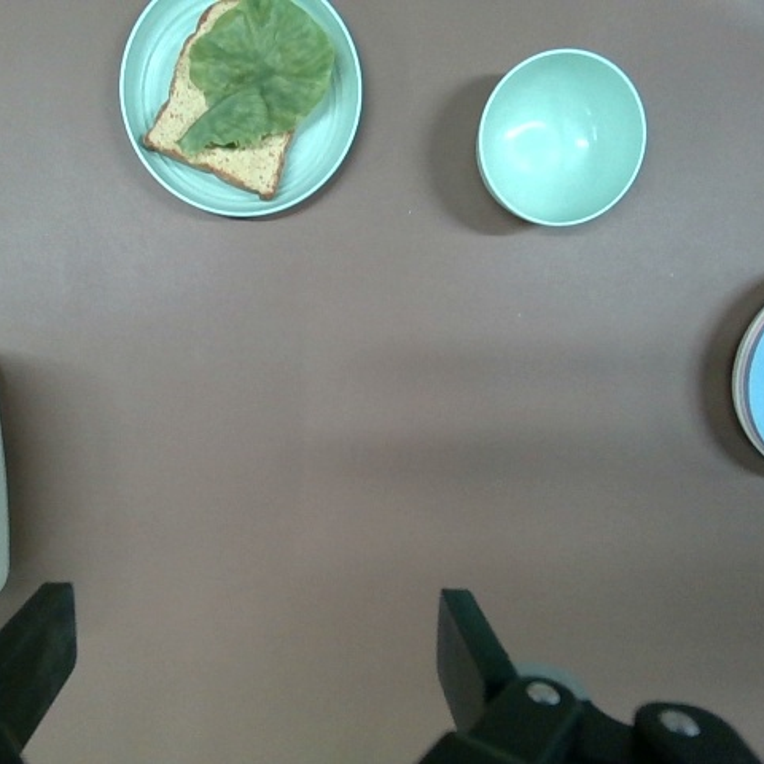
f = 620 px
Is the blue plate at [320, 144] less than 0.83 metres from the gripper's fingertips?
1. No
2. Yes
2
